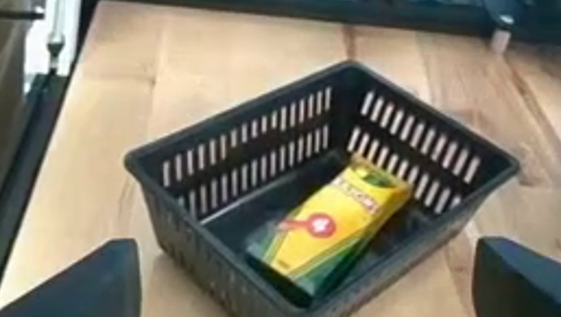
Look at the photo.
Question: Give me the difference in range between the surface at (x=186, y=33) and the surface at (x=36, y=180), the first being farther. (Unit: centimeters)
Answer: Roughly 13.8 cm.

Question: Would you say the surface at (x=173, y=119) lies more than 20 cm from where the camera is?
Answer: Yes.

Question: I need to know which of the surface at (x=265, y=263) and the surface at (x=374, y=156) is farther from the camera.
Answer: The surface at (x=374, y=156).

